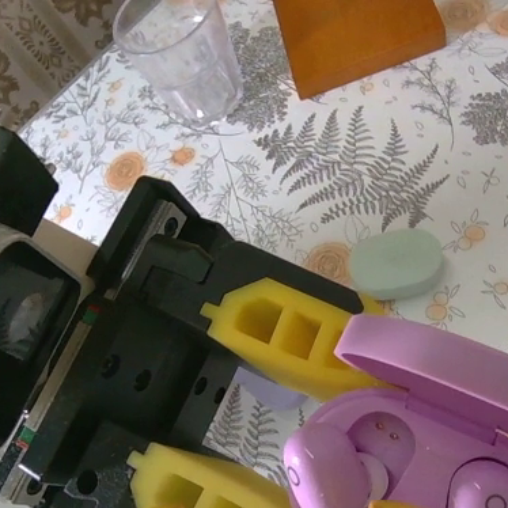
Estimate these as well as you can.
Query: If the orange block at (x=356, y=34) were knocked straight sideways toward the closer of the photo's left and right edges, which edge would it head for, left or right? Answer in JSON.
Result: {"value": "right"}
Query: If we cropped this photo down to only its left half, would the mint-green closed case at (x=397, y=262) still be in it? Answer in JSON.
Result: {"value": "no"}
